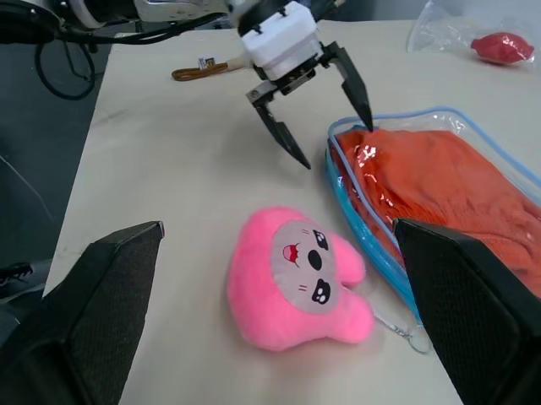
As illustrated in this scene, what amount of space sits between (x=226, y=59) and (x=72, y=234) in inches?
15.71

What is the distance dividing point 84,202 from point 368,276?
0.849ft

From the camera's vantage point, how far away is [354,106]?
297mm

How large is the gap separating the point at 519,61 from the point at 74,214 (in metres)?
0.721

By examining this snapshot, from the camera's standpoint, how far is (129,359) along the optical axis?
0.076 m

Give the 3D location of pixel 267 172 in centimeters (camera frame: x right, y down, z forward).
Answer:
(0.3, -3.1, 34.2)

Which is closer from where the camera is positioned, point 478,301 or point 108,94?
point 478,301

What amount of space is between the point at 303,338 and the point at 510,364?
0.481 feet

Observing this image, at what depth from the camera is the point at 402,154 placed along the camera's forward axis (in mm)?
326

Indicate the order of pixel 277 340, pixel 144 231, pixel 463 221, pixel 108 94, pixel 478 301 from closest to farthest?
pixel 478 301, pixel 144 231, pixel 277 340, pixel 463 221, pixel 108 94

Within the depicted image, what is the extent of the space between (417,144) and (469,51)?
427 mm

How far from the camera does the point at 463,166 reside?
32.4cm

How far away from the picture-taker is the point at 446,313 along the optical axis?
7.4 cm

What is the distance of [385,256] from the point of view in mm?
242

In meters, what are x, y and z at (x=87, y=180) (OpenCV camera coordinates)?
(-0.177, -0.023, 0.331)

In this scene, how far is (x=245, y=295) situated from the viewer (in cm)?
19.0

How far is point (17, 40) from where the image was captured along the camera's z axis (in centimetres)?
30.0

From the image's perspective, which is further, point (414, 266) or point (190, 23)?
point (190, 23)

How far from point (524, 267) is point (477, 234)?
3.8cm

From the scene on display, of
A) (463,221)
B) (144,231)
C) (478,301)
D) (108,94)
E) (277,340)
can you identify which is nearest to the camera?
(478,301)

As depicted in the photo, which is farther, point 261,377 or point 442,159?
point 442,159

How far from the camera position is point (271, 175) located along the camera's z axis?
34.0 centimetres

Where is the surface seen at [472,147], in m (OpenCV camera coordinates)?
(0.220, -0.059, 0.350)
